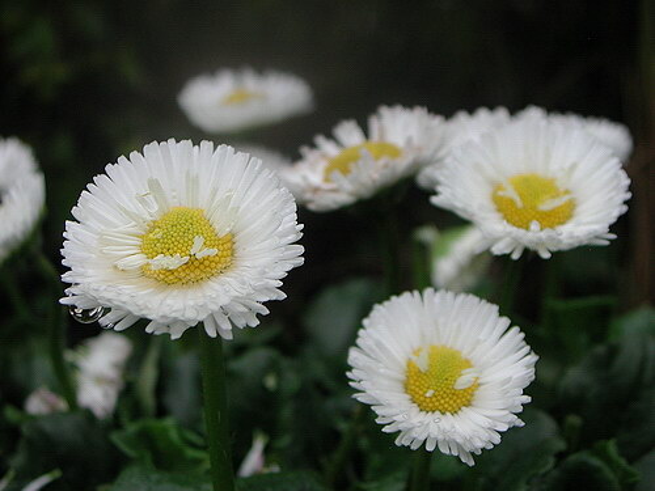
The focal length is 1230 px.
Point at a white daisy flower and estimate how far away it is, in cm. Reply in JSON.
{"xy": [182, 240], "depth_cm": 15.3}
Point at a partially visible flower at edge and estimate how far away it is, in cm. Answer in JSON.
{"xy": [364, 157], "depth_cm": 18.2}
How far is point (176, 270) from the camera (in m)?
0.152
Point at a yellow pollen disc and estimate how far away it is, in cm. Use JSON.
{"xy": [182, 246], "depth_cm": 15.2}
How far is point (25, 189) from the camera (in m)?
0.190
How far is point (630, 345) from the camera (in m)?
0.198
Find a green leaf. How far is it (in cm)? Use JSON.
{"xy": [161, 445], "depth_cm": 20.0}
